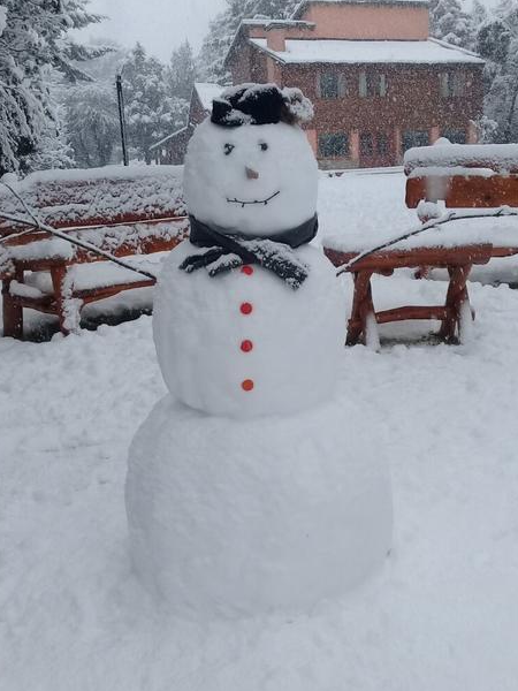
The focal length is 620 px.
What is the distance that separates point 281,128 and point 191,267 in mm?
541

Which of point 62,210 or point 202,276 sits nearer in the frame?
point 202,276

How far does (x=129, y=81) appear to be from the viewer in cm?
4001

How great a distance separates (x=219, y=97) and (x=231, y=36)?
37.0 m

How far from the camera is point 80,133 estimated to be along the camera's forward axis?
3927 cm

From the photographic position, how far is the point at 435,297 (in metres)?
5.17

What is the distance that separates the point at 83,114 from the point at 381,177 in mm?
28342

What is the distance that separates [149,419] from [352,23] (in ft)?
104

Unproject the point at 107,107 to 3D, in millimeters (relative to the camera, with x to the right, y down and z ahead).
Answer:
(-10019, -15741, 40570)

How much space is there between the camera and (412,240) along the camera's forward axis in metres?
4.32

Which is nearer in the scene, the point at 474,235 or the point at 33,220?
the point at 33,220

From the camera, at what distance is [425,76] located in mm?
26496

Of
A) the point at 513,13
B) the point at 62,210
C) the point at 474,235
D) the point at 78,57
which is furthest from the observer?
the point at 513,13

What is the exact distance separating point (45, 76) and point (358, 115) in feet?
48.9

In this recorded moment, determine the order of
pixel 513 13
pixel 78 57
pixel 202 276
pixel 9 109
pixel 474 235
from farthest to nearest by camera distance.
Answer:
pixel 513 13, pixel 78 57, pixel 9 109, pixel 474 235, pixel 202 276

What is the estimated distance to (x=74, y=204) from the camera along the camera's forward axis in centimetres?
530

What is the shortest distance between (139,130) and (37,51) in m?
26.9

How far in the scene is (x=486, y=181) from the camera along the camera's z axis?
521 centimetres

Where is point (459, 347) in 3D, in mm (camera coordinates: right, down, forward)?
(1492, 11, 4592)

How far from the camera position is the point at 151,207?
18.2 ft

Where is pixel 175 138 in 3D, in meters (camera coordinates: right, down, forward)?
(-4.77, -11.81, 35.03)

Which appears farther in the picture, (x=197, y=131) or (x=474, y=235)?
(x=474, y=235)

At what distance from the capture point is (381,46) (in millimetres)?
27698
